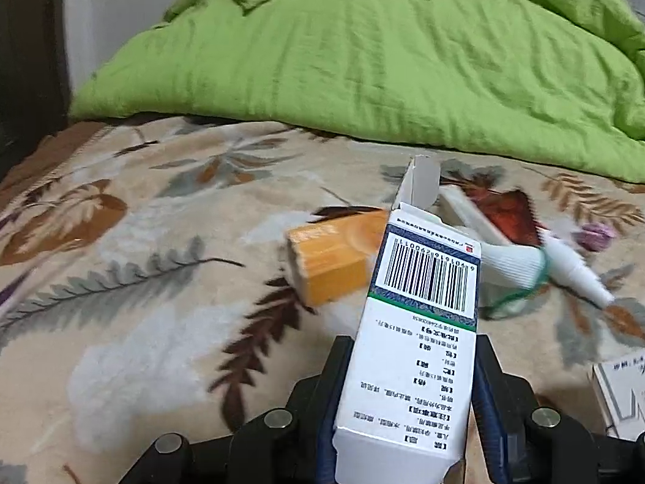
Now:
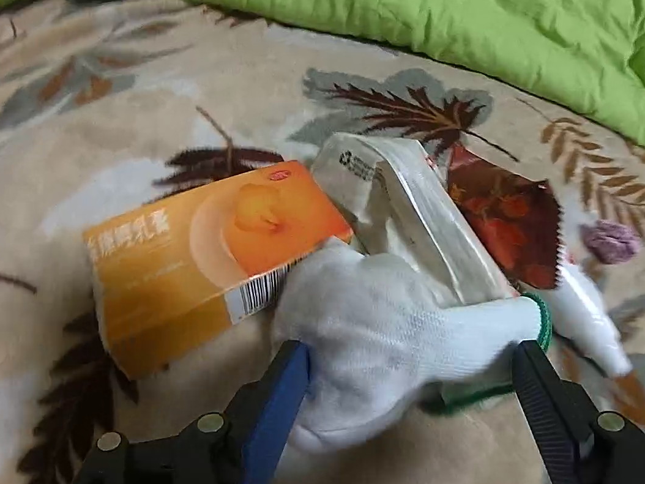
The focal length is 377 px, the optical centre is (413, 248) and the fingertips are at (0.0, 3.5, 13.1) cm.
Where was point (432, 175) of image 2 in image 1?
[466, 199]
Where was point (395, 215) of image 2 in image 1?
[449, 219]
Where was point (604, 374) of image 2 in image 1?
[597, 306]
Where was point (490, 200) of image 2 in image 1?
[497, 206]
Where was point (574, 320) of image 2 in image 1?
[565, 272]
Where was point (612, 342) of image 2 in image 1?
[597, 285]
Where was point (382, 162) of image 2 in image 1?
[438, 195]
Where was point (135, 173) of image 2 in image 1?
[296, 217]
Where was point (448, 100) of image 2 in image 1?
[475, 174]
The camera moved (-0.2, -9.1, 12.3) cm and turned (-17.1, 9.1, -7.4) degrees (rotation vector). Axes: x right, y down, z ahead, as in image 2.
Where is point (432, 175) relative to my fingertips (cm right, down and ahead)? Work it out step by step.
In image 1: (466, 199)
Lens distortion: small
Corrected for the turn = (466, 199) rotated by (17.1, -9.1, 7.4) degrees = (421, 82)
Shift in y = 82 - 175 = -93 px
Pixels from centre = 82 - 248 = -166 px
Depth = (focal length * move down - pixels from centre * move ahead) / shift = (377 * (-9.1) - (-166) * 12.3) / (-93) = (-3430.7 - (-2041.8)) / (-93) = -1388.9 / (-93) = 14.9 cm
Right of the camera = (x - centre x) * depth / focal length = (432 - 413) * 14.9 / 377 = 0.8 cm
Down from the camera = (y - centre y) * depth / focal length = (175 - 248) * 14.9 / 377 = -2.9 cm
From the fingertips = (right, down, depth) - fingertips = (0.8, -2.9, 14.9) - (0.0, 3.5, 13.1) = (0.8, -6.4, 1.8) cm
Between the fingers? no
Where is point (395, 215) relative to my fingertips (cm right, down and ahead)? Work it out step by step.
In image 1: (449, 219)
Lens distortion: small
Corrected for the turn = (449, 219) rotated by (17.1, -9.1, 7.4) degrees = (400, 101)
Shift in y = 101 - 215 = -114 px
Pixels from centre = 101 - 248 = -147 px
Depth = (focal length * move down - pixels from centre * move ahead) / shift = (377 * (-9.1) - (-147) * 12.3) / (-114) = (-3430.7 - (-1808.1)) / (-114) = -1622.6 / (-114) = 14.2 cm
Right of the camera = (x - centre x) * depth / focal length = (395 - 413) * 14.2 / 377 = -0.7 cm
Down from the camera = (y - centre y) * depth / focal length = (215 - 248) * 14.2 / 377 = -1.2 cm
From the fingertips = (right, down, depth) - fingertips = (-0.7, -1.2, 14.2) - (0.0, 3.5, 13.1) = (-0.7, -4.7, 1.1) cm
Between the fingers? no
